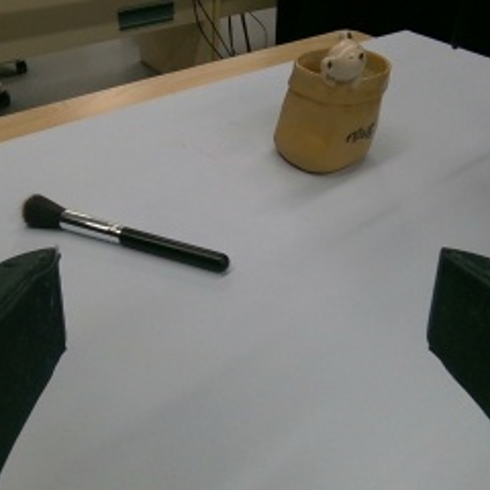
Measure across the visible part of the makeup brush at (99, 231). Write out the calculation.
Physical size ≈ 14.5 cm
Edges: (23, 207), (223, 271)
Apparent size = sqrt((223 - 23)^2 + (271 - 207)^2) = 210 px
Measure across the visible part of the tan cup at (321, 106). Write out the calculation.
Physical size ≈ 7.4 cm
Edges: (287, 97), (377, 122)
Apparent size = sqrt((377 - 287)^2 + (122 - 97)^2) = 93 px
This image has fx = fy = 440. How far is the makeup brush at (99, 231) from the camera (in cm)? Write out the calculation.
Depth = focal length * physical size / apparent size = 440 * 14.5 / 210 = 30.4 cm
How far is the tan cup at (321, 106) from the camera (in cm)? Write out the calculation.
Depth = focal length * physical size / apparent size = 440 * 7.4 / 93 = 35.0 cm
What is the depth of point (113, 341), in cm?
24.2
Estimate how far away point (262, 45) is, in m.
1.895
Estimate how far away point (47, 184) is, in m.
0.351
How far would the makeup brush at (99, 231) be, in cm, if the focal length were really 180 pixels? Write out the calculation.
Depth = focal length * physical size / apparent size = 180 * 14.5 / 210 = 12.4 cm
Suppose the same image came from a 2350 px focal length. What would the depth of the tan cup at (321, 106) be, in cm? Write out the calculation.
Depth = focal length * physical size / apparent size = 2350 * 7.4 / 93 = 187.0 cm
